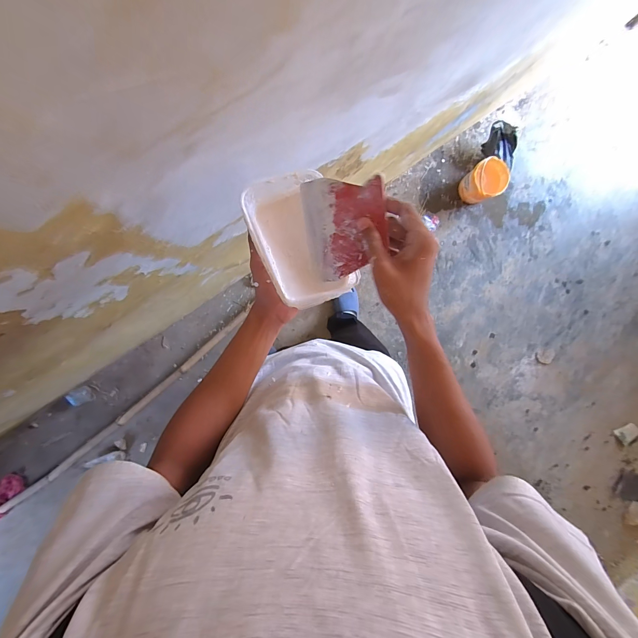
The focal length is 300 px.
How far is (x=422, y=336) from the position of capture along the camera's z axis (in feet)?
1.148

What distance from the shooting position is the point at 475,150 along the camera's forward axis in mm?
1442

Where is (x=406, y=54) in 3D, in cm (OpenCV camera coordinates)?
(14.0, -42.4, 48.7)

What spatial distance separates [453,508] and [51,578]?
30.0cm

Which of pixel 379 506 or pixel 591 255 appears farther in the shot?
pixel 591 255

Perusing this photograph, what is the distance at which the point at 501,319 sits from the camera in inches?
61.34

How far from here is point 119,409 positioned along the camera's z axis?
5.093 ft

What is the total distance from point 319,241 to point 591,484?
2.251 meters

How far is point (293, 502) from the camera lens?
0.234 meters

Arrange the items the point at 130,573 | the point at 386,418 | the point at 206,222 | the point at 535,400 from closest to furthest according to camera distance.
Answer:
the point at 130,573, the point at 386,418, the point at 206,222, the point at 535,400

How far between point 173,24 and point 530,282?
1.782 metres

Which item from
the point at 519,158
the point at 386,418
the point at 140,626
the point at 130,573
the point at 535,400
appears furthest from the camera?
the point at 535,400

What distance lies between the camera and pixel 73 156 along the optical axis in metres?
0.280

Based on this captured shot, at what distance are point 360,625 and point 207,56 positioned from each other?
42.3 cm

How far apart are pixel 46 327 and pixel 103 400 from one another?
1173 mm

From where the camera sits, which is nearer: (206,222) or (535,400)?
(206,222)

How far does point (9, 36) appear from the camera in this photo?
19.7cm

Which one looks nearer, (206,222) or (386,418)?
(386,418)

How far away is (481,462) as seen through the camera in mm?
379

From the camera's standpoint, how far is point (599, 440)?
172.3 centimetres

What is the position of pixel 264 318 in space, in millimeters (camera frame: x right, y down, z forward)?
(-79, 0, 437)

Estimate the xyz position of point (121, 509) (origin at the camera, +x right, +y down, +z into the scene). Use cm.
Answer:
(-17.8, 17.2, 27.4)

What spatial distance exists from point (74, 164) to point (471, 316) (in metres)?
1.641
